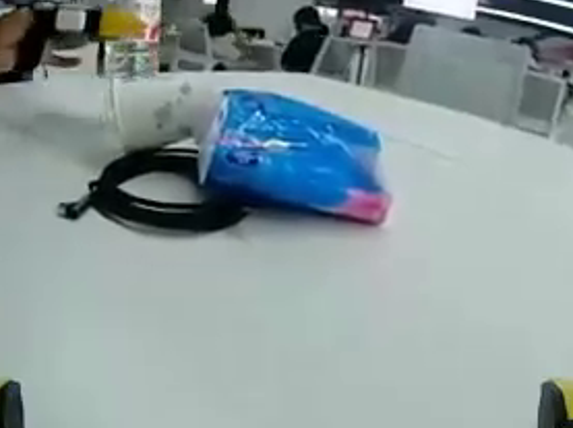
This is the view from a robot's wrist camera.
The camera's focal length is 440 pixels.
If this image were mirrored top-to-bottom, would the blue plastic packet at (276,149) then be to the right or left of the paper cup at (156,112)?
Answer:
right
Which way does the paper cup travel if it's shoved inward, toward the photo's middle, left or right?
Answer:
right
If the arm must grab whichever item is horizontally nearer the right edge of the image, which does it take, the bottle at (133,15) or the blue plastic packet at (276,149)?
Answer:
the blue plastic packet
